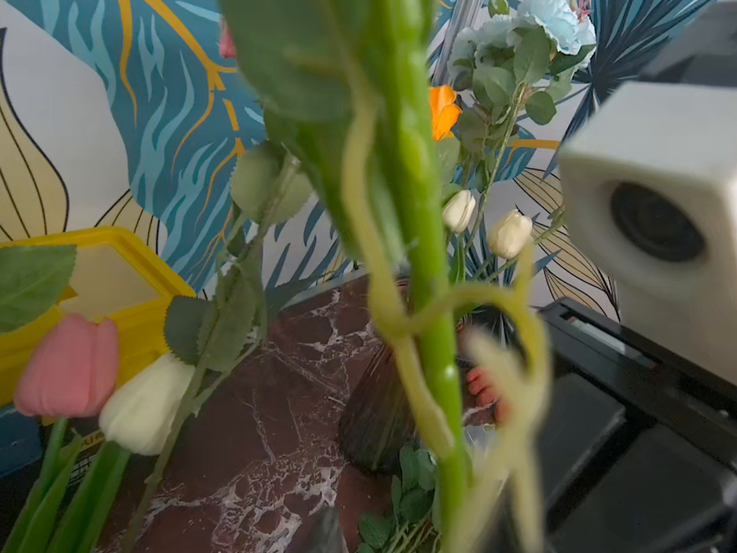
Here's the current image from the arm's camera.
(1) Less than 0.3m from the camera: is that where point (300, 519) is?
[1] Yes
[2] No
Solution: 2
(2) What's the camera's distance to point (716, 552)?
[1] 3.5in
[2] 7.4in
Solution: 1
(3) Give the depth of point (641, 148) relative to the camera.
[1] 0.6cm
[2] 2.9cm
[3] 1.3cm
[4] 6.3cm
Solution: 4
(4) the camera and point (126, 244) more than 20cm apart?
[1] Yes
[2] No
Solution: 1
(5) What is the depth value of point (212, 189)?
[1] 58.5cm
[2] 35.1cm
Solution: 1
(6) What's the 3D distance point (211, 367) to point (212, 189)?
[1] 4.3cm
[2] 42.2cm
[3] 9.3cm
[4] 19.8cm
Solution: 2
